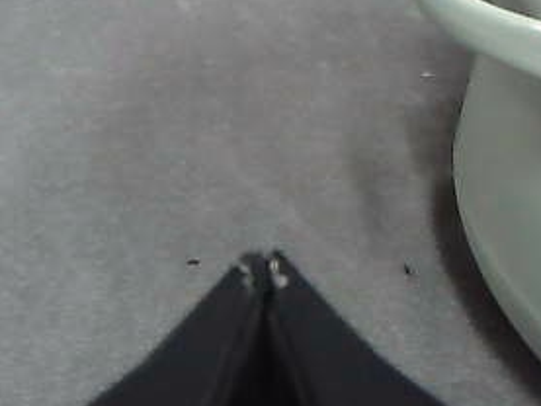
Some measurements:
The distance separating the surface at 502,143 and the surface at 352,81 is roughly 164 mm.
The distance separating the surface at 55,387 and the surface at 208,59 is roughly 193 mm.
The distance separating the surface at 479,28 and the surface at 96,295 is roughly 158 mm.
Looking through the camera, the surface at 479,28 is about 200 mm away.
